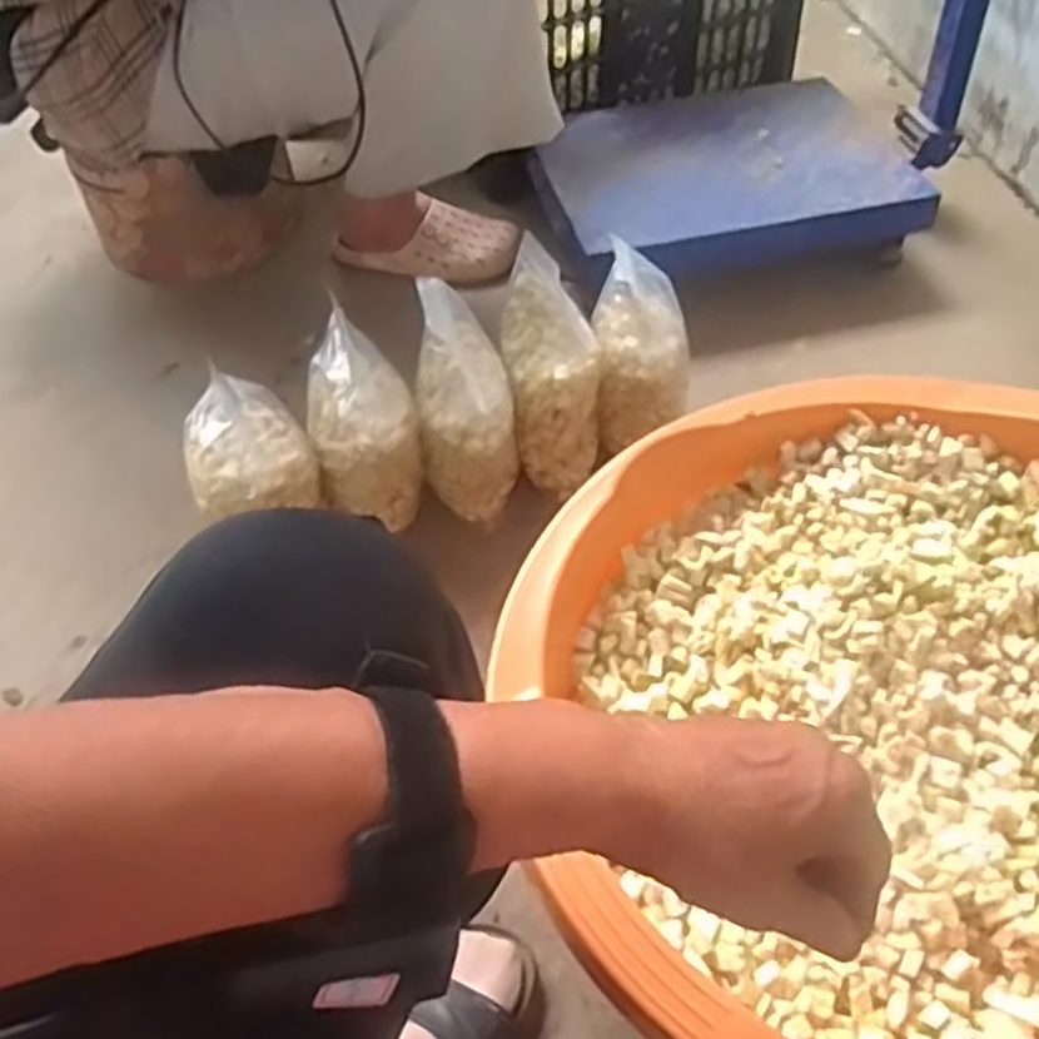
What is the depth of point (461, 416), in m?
0.845
